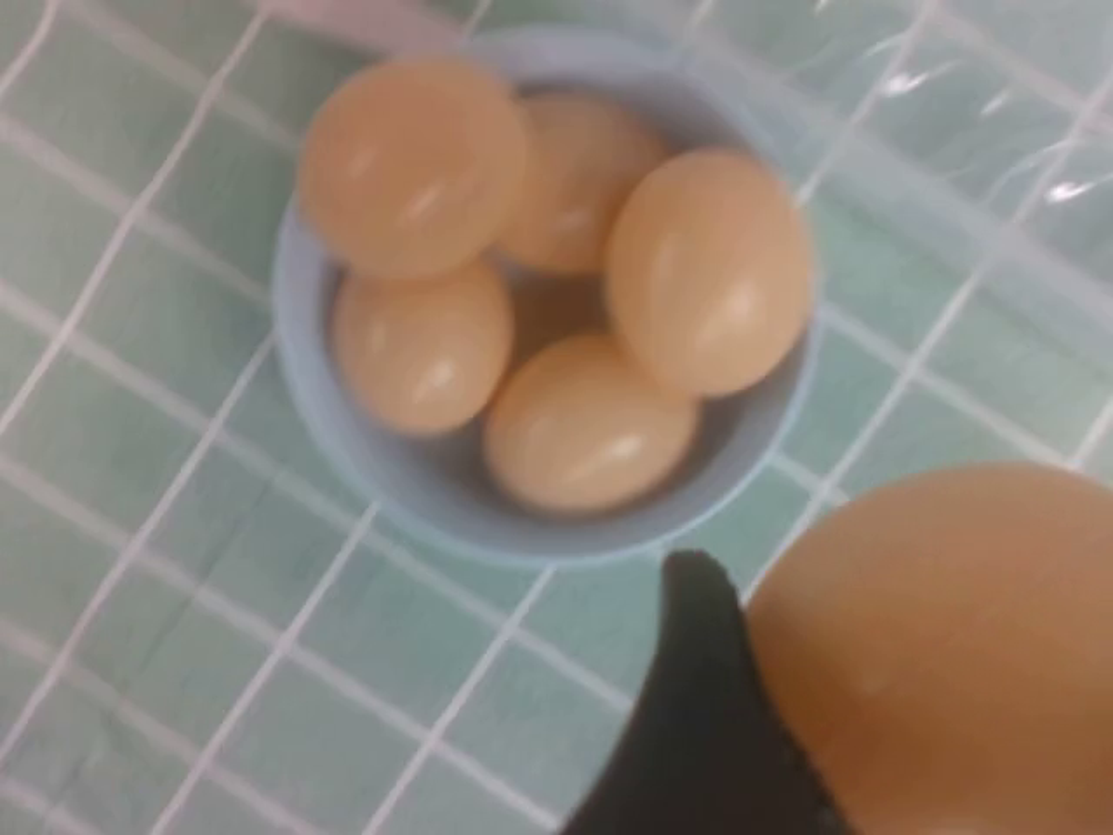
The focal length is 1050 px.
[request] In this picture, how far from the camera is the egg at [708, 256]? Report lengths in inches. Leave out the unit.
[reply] 8.4
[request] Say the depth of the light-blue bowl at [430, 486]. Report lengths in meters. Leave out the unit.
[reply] 0.255
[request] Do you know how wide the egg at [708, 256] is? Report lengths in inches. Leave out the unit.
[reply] 1.7
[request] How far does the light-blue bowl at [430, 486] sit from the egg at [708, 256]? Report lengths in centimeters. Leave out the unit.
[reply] 8.9
